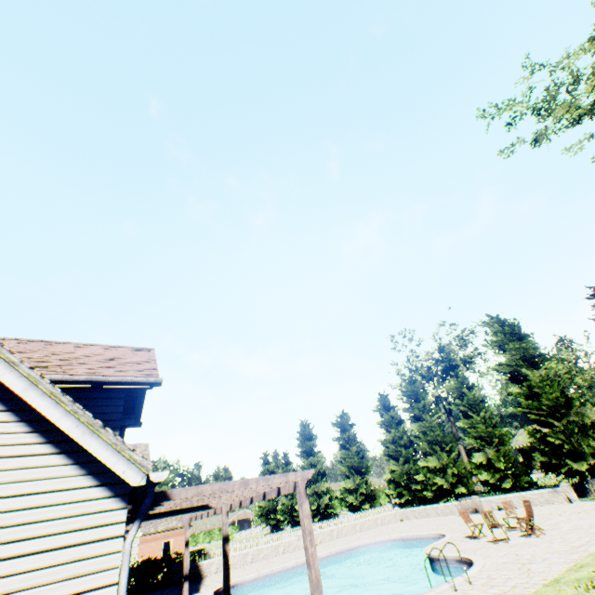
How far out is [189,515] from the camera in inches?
442

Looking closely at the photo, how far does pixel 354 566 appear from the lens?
63.2ft

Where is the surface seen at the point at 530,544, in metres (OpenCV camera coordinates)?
(8.73, 9.25, 11.15)

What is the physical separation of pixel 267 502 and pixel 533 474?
39.5 metres

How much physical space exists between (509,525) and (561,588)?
29.2ft

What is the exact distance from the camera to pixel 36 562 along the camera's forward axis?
3.73 metres

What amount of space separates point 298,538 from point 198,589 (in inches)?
379

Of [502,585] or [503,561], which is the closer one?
[502,585]

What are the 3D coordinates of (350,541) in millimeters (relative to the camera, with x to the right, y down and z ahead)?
(3830, 17483, 21312)

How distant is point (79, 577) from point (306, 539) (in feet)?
11.5

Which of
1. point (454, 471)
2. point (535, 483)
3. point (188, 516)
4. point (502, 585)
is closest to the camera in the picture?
point (502, 585)

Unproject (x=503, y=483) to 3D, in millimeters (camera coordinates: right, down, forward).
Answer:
(15801, 14303, 22828)

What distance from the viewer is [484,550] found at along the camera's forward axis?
11570mm

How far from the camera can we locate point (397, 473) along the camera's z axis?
30547 mm

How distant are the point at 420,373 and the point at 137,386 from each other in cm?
4096

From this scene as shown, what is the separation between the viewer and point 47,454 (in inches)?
171

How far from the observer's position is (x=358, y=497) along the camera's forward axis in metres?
32.7

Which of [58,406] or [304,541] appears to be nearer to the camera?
[58,406]

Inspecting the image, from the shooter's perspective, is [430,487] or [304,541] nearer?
[304,541]

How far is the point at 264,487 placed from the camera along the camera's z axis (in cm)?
641

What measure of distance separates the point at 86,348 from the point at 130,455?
14.5ft

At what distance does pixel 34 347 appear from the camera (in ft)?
22.8

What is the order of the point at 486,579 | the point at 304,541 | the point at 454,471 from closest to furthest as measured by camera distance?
the point at 304,541 < the point at 486,579 < the point at 454,471
